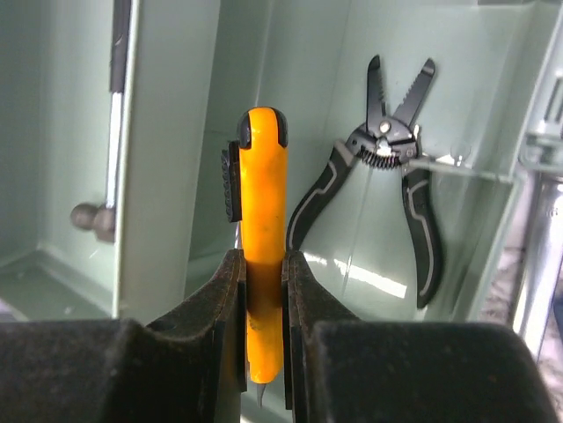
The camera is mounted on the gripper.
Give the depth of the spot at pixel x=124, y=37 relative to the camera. 179 millimeters
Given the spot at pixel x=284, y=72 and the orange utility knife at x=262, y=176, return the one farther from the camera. The spot at pixel x=284, y=72
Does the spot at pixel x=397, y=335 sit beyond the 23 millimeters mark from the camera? Yep
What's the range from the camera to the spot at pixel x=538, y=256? 204 millimeters
